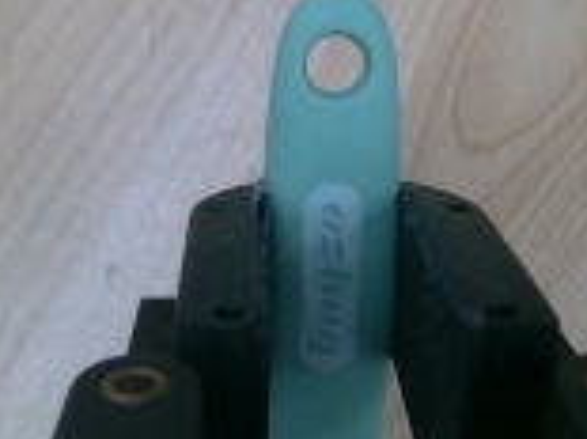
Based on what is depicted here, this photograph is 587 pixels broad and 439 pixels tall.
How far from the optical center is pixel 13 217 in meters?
0.169

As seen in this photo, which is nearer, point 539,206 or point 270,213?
point 270,213

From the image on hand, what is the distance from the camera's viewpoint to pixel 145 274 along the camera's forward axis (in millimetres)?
168

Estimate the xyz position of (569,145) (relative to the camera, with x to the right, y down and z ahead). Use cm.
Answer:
(5.6, -1.5, 16.9)

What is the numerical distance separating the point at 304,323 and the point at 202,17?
8.5 cm

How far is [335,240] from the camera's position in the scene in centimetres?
10.6

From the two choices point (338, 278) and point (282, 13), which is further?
point (282, 13)

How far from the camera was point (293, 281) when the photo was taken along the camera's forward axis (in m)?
0.109

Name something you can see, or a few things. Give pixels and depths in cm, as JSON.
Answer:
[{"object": "mint-green handle", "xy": [335, 134], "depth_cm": 10.0}]

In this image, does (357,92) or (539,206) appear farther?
(539,206)

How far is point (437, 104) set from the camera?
0.557 feet

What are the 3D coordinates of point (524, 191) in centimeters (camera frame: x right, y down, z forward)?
(4.6, -0.6, 16.9)

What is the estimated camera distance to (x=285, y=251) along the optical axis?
4.25 inches

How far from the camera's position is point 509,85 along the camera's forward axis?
6.70 inches

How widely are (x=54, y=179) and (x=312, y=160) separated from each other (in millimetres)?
85

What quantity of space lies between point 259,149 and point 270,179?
63 mm

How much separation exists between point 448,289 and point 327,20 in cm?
3.5

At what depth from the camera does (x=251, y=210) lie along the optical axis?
0.105 m
